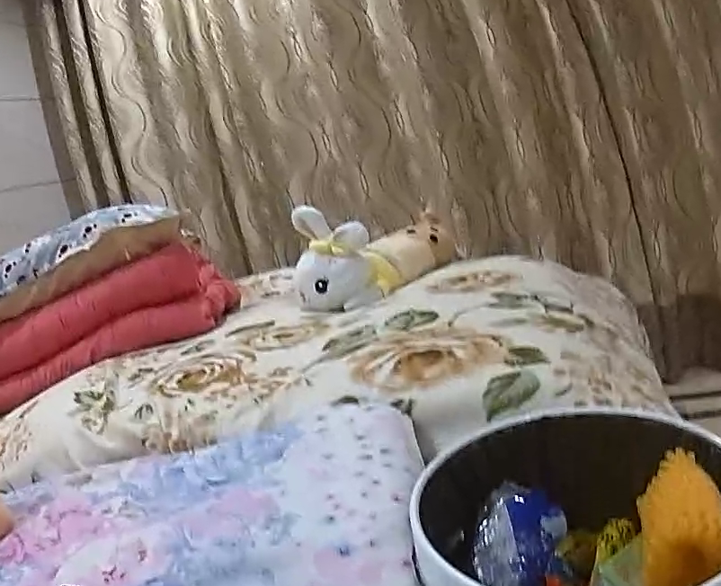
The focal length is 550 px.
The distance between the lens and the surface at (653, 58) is 1.4 m.
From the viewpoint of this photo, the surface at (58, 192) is 2.0 m away.
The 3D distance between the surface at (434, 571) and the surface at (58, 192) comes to 2.2 m.
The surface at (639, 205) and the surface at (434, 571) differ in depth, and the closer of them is the surface at (434, 571).
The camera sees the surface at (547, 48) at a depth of 1.4 m.
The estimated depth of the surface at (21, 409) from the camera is 0.9 m.
